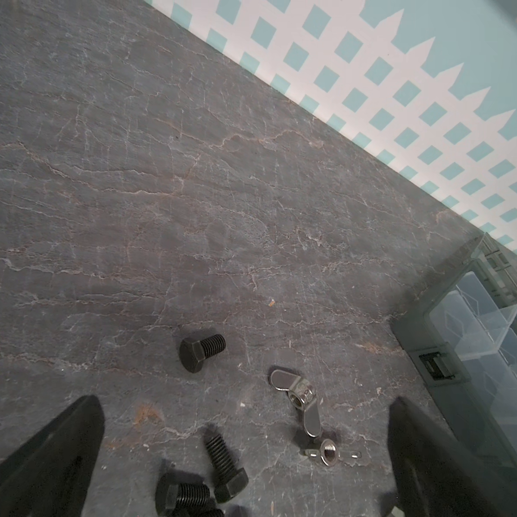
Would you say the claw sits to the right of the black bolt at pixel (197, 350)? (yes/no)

yes

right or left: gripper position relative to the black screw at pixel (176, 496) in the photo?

right

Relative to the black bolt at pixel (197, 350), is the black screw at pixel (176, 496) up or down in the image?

down

